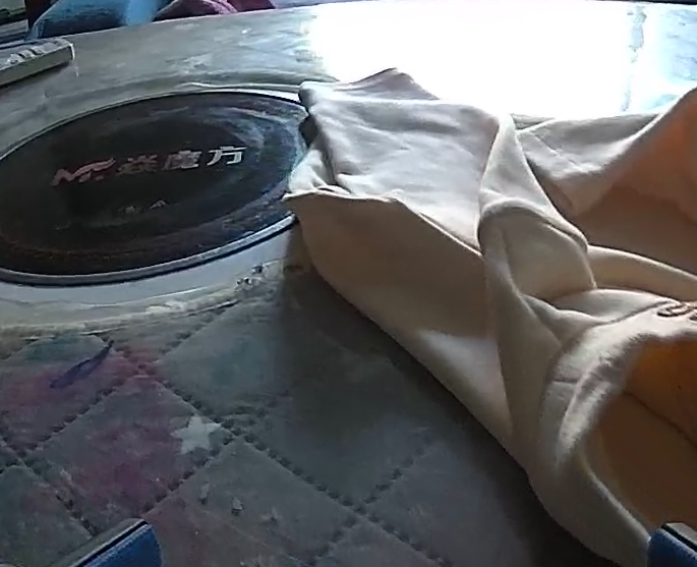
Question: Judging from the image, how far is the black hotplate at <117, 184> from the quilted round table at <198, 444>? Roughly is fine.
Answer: 21 centimetres

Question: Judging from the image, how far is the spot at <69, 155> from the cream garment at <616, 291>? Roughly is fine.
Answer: 34 centimetres

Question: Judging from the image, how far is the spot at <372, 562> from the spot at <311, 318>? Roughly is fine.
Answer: 11 centimetres

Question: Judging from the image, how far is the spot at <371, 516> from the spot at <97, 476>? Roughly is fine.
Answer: 9 centimetres

